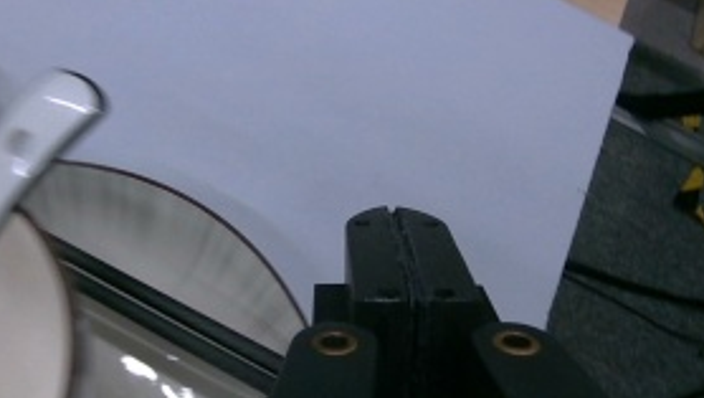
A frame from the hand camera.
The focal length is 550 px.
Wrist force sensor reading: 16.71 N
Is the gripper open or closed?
It is closed.
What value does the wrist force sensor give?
16.71 N
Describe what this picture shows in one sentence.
A black gripper points over a pale white sheet, with a dark-rimmed round dish, a white handle and other shiny tableware-like items at the left, and a dark grey floor with cables at the right.
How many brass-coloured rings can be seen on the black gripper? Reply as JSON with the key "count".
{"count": 2}
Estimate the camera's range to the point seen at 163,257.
The z-distance from the camera to the point seen at 163,257 is 18.2 cm.
